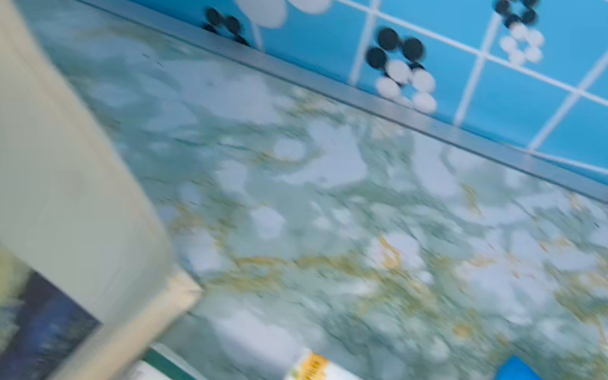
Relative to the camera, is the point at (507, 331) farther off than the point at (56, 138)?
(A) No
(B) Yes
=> B
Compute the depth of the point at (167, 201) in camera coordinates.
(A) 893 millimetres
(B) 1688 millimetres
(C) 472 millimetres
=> C
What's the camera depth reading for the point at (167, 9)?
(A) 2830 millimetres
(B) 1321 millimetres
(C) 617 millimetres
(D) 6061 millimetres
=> C
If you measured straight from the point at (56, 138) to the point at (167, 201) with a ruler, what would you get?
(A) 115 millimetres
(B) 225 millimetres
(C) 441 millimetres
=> B
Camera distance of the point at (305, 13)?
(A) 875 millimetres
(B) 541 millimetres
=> B
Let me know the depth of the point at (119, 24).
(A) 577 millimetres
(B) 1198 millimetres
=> A
